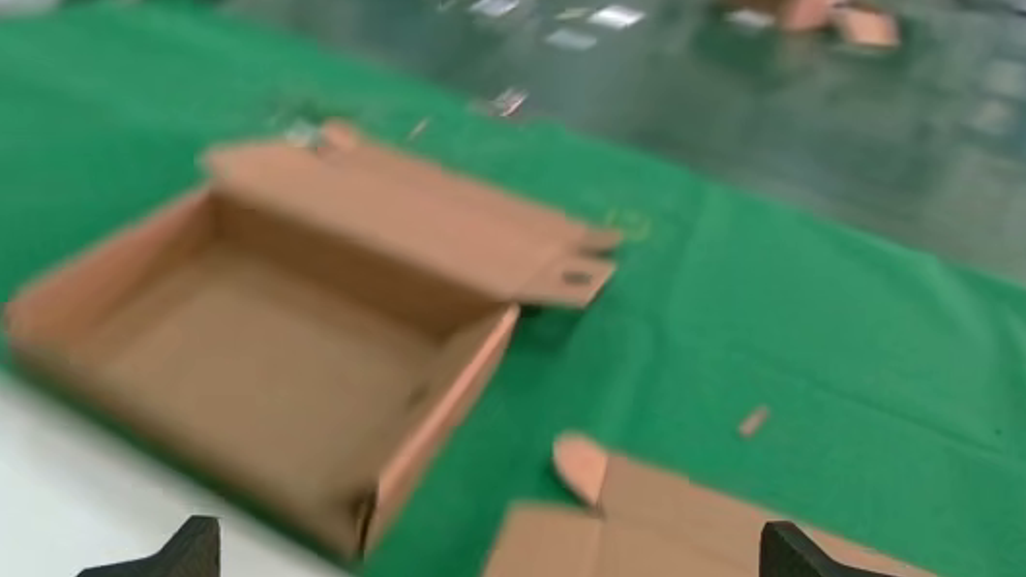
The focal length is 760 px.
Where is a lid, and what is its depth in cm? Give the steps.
Pixel: (455, 227)
Edges: (242, 145), (604, 282)
Size in the image = √((604 - 242)² + (282 - 145)²) = 387 px
True size ≈ 32.1 cm
Distance from the camera = focal length · true size / size in the image = 760 · 32.1 / 387 = 63.0 cm
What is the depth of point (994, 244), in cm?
242.6
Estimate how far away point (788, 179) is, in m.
2.632
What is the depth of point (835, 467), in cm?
47.6
